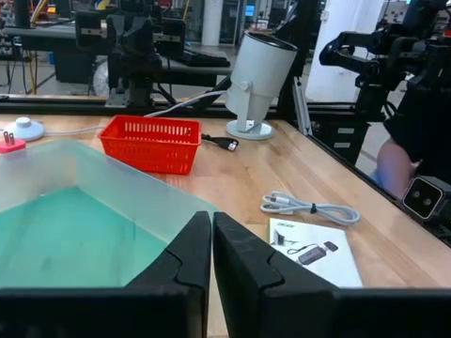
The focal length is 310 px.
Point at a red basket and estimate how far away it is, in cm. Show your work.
Location: (153, 144)
Endpoints: (101, 140), (197, 148)
Apparent size = √((197 − 101)² + (148 − 140)²) = 96 px
Actual size ≈ 14.1 cm
Distance from the camera = focal length × actual size / apparent size = 310 × 14.1 / 96 = 45.5 cm
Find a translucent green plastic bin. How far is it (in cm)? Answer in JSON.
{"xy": [44, 216], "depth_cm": 36.0}
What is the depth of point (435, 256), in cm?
34.2
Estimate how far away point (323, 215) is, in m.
0.393
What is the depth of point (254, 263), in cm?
6.8
